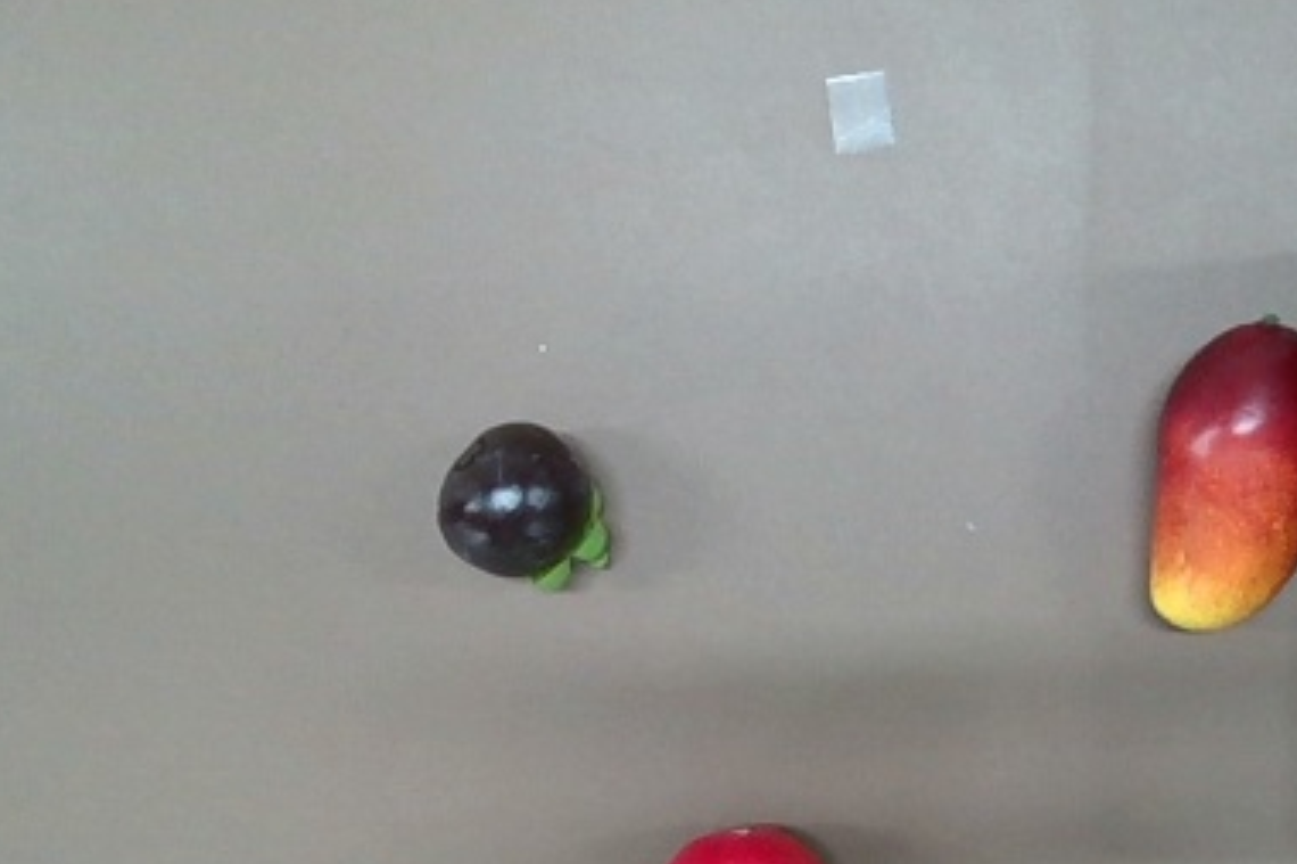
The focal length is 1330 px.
Input: If a vertical line is drawn on the image halfway between the red-yellow mango-like fruit @ (1244,469) and the dark purple fruit @ (520,496), is the red-yellow mango-like fruit @ (1244,469) to its right or left?
Output: Right.
Input: If a box is put right beside the red-yellow mango-like fruit @ (1244,469) on its left-hand side in the picture, is it horizontally closer to the dark purple fruit @ (520,496) than the red-yellow mango-like fruit @ (1244,469) is?
Output: Yes.
